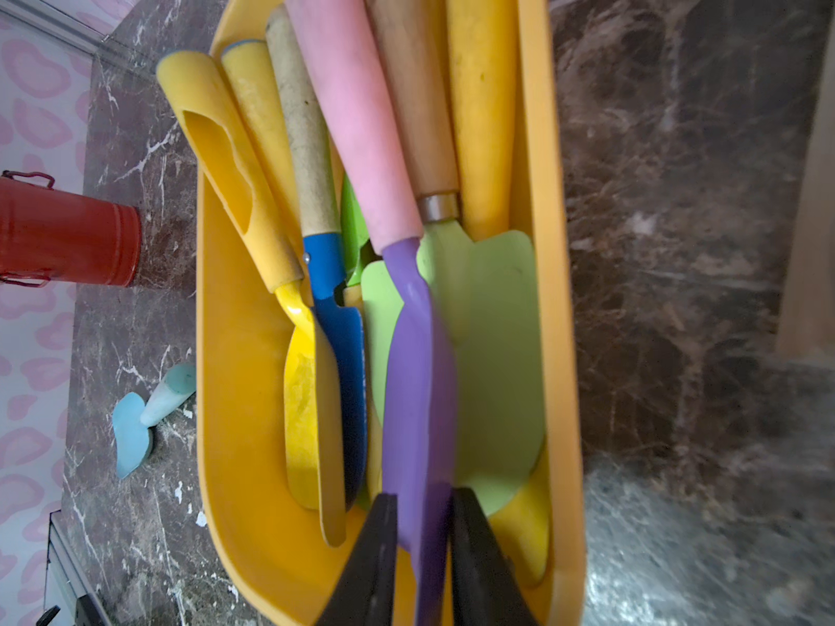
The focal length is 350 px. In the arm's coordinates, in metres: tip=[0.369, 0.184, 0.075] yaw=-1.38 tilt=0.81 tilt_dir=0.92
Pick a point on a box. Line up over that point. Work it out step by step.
Box: pixel (239, 407)
Spot straight below the gripper: (476, 477)
Error right in the picture ≈ -0.114 m
Error up in the picture ≈ 0.015 m
Picture right, in the arm's axes = (cos(yaw), sin(yaw)) = (cos(-1.38), sin(-1.38)) = (0.190, -0.982)
Picture up, in the arm's axes = (-sin(yaw), cos(yaw)) = (0.982, 0.190)
Move = error right · picture right + error up · picture up = -0.114 · (0.190, -0.982) + 0.015 · (0.982, 0.190) = (-0.007, 0.115) m
Target = tip + move = (0.369, 0.184) + (-0.007, 0.115) = (0.362, 0.299) m
Distance to move = √((-0.007)² + 0.115²) = 0.115 m
Lined up before the move (within 0.02 m)? 0.115 ≥ 0.02, so no
